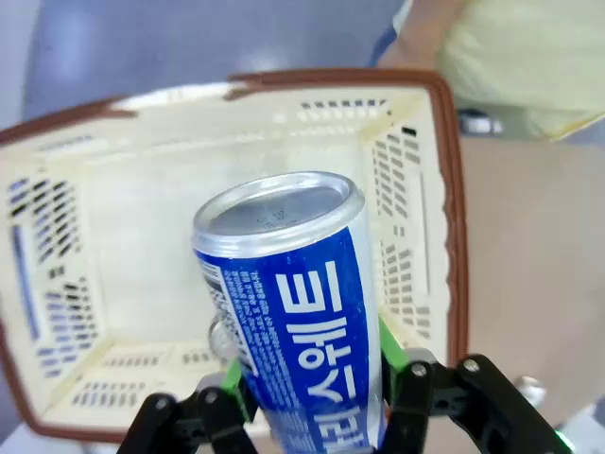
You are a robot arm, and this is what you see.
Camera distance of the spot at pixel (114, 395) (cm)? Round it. 27cm
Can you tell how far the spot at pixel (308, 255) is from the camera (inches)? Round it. 3in
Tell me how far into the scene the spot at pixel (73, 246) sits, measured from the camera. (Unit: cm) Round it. 34cm
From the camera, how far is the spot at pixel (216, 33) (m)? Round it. 0.38m
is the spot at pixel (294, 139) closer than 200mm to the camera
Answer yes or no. no
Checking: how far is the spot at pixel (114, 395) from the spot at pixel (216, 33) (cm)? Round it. 44cm
